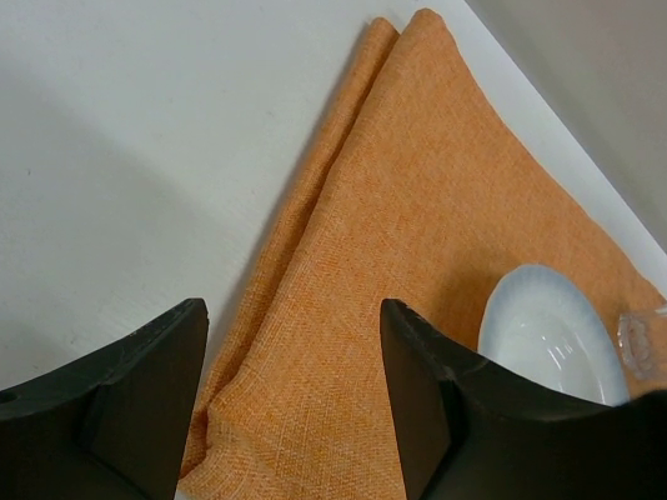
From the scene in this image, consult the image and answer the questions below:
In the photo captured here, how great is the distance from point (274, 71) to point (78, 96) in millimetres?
120

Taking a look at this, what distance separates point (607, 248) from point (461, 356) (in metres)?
0.462

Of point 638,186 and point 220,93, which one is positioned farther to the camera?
point 638,186

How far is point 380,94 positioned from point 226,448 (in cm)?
23.2

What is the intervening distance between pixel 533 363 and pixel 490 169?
0.515ft

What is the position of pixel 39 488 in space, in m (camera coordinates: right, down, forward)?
(-0.037, 0.030, 0.059)

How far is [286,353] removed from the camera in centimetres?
22.5

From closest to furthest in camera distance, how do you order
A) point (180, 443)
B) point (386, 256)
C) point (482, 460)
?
1. point (482, 460)
2. point (180, 443)
3. point (386, 256)

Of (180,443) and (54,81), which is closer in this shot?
(180,443)

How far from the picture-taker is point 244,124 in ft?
0.907

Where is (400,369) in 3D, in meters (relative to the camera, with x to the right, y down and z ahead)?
(0.016, 0.029, 0.119)

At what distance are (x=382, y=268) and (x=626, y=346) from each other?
29.4 centimetres

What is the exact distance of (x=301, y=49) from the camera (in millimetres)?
323

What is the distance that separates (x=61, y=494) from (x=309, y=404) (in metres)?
0.179

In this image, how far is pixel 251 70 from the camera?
0.291m

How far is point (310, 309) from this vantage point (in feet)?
0.789

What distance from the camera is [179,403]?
116mm

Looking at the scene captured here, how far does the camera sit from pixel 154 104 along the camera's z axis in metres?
0.245

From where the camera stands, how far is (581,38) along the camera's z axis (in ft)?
1.654

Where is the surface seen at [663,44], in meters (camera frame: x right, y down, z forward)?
(0.321, -0.200, 0.483)

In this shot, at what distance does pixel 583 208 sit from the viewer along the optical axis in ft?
1.703

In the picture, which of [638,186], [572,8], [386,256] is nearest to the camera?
[386,256]

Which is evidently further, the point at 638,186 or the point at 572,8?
the point at 638,186
